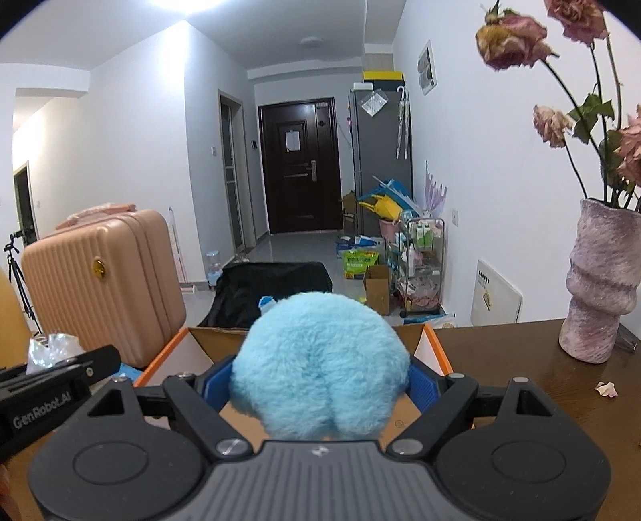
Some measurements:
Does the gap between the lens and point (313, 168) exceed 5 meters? Nope
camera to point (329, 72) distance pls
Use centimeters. Estimated at 357.4 centimeters.
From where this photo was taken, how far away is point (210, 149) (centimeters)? Estimated at 269.3 centimeters.
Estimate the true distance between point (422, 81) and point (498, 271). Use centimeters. It comes to 156.0 centimeters.
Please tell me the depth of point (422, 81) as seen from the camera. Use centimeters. It's about 170.2 centimeters away.
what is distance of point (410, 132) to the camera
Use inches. The depth is 95.8 inches.
